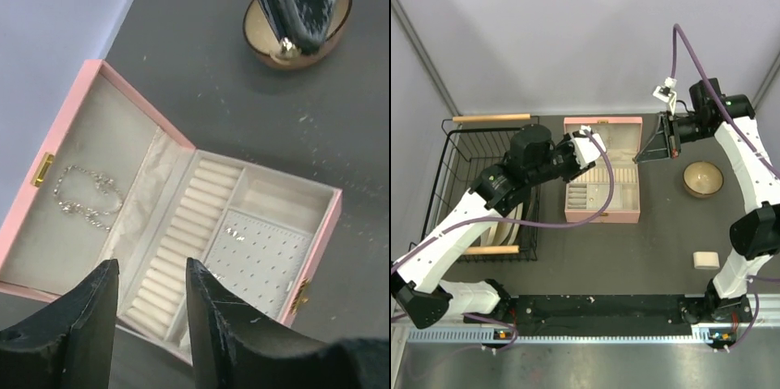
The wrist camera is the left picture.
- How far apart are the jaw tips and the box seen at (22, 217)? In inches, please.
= 7.9
